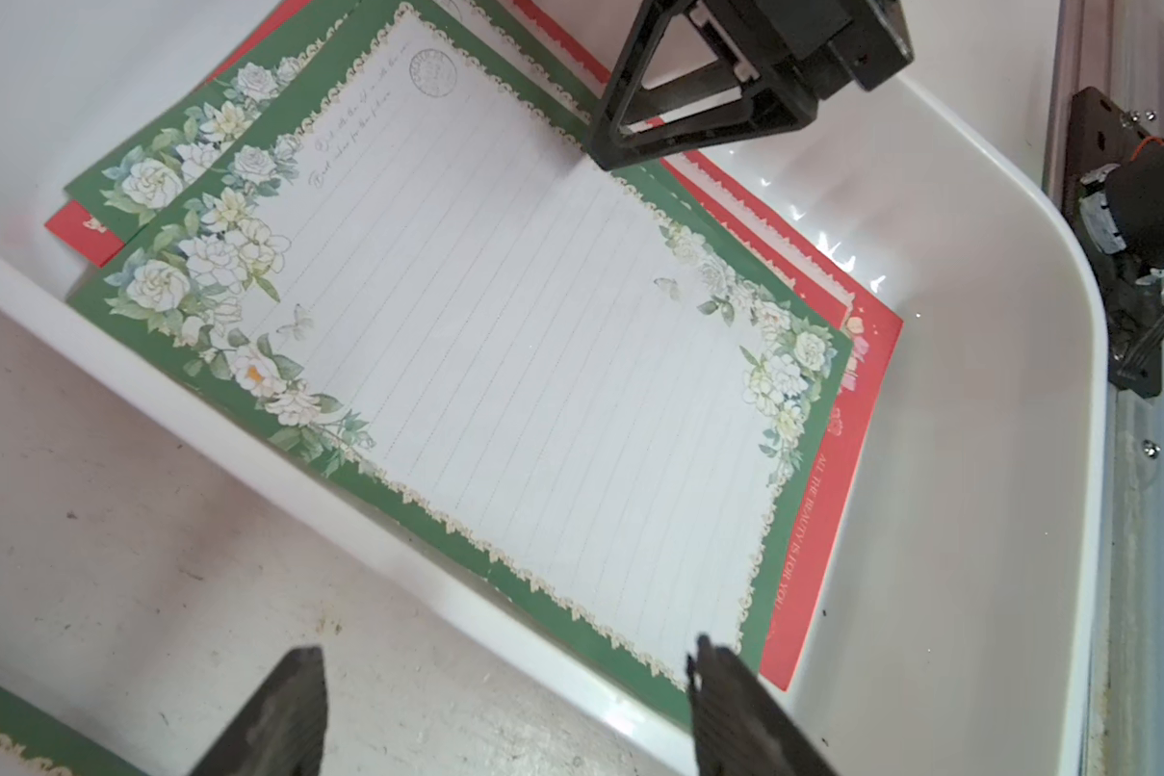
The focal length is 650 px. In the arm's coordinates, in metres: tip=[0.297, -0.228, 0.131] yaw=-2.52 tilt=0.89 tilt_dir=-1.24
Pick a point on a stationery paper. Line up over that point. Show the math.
Stationery paper: at (478, 320)
Spot straight below the gripper: (379, 634)
Offset right in the image ≈ 0.029 m
Offset up in the image ≈ 0.099 m
Image right, in the arm's axes = (cos(yaw), sin(yaw)) = (cos(-2.52), sin(-2.52)) = (-0.813, -0.582)
Image up, in the arm's axes = (-sin(yaw), cos(yaw)) = (0.582, -0.813)
Move = offset right × image right + offset up × image up = 0.029 × (-0.813, -0.582) + 0.099 × (0.582, -0.813) = (0.034, -0.097) m
New position = tip + move = (0.297, -0.228) + (0.034, -0.097) = (0.331, -0.325) m
Distance to move = √(0.034² + (-0.097)²) = 0.103 m
Lined up before the move (within 0.02 m)? 0.103 ≥ 0.02, so no
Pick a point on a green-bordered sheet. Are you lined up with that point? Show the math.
Green-bordered sheet: at (145, 171)
Spot straight below the gripper: (379, 634)
Offset right in the image ≈ -0.088 m
Offset up in the image ≈ 0.133 m
Image right, in the arm's axes = (cos(yaw), sin(yaw)) = (cos(-2.52), sin(-2.52)) = (-0.813, -0.582)
Image up, in the arm's axes = (-sin(yaw), cos(yaw)) = (0.582, -0.813)
Move = offset right × image right + offset up × image up = -0.088 × (-0.813, -0.582) + 0.133 × (0.582, -0.813) = (0.149, -0.057) m
New position = tip + move = (0.297, -0.228) + (0.149, -0.057) = (0.446, -0.285) m
Distance to move = √(0.149² + (-0.057)²) = 0.160 m
Lined up (within 0.02 m)? 0.160 ≥ 0.02, so no
